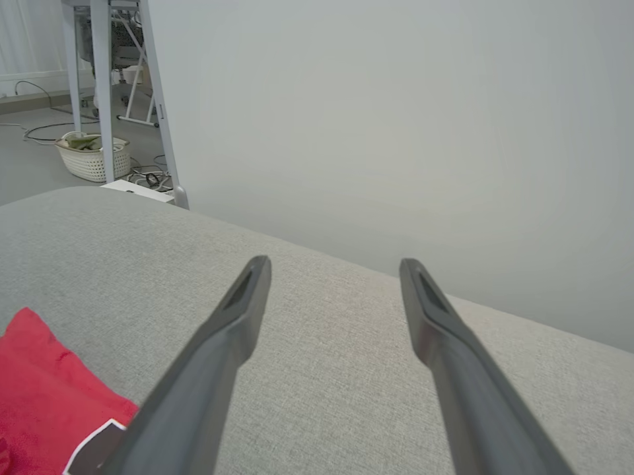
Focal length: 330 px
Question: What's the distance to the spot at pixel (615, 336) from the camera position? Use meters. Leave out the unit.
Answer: 0.508

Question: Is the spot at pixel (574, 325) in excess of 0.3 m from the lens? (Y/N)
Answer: Y

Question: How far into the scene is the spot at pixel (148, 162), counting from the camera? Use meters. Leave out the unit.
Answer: 1.658

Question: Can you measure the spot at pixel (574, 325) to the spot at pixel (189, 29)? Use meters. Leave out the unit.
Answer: 0.920

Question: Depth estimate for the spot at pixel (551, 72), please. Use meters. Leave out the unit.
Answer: 0.403

